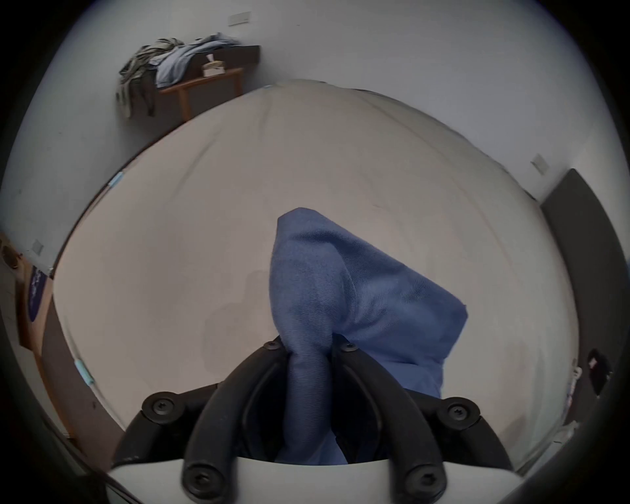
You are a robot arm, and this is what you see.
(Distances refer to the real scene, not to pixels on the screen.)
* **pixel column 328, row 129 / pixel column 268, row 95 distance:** 41 cm
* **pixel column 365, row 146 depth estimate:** 40 cm
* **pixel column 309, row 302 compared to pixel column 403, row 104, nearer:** pixel column 309, row 302
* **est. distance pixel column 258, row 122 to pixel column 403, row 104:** 91 cm
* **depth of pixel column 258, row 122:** 42 cm
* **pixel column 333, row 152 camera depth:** 37 cm
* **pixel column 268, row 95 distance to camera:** 57 cm
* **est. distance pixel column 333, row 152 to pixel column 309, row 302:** 36 cm
